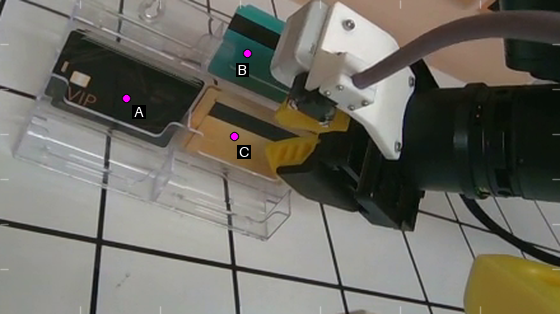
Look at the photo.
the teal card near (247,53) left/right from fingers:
Right: 2.2 centimeters.
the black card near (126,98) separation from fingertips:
24.9 centimeters.
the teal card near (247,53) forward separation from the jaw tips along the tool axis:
27.3 centimeters.
